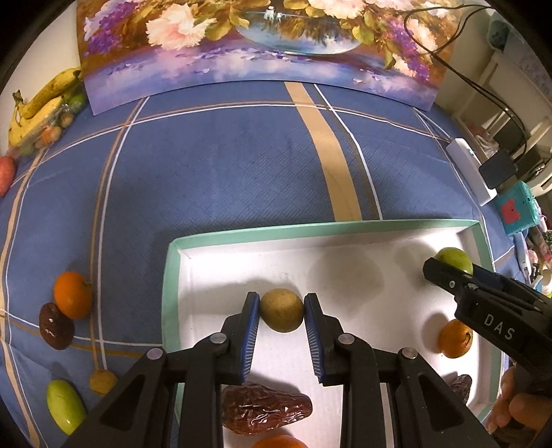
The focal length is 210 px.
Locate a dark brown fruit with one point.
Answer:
(56, 326)

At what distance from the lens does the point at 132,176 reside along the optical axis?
0.15 m

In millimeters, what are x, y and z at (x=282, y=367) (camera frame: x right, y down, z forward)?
(2, 79, 117)

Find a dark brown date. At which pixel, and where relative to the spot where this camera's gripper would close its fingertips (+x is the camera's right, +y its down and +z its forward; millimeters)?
(265,412), offset (-7, 53, -47)

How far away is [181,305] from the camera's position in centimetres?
11.2

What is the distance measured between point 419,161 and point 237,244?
236mm

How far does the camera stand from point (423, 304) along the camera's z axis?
0.472ft

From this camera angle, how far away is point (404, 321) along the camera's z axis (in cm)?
13.7

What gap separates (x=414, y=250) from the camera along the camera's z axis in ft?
0.52

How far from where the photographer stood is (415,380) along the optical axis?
0.05m

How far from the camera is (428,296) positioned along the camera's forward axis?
0.481ft

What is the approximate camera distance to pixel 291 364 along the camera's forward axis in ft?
0.39

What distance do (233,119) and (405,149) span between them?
0.668 feet

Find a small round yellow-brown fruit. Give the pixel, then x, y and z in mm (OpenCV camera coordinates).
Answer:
(281, 310), at (1, 37, 109)

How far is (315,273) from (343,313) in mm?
34

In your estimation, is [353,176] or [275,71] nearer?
[353,176]

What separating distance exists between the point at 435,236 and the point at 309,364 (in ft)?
0.55

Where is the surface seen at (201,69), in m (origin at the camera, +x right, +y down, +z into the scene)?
(-0.099, -0.222, 0.190)

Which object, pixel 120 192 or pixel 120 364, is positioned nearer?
pixel 120 364

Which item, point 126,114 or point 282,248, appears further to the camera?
point 126,114

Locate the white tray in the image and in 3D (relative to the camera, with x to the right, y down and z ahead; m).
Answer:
(241, 236), at (-0.021, -0.003, 0.118)
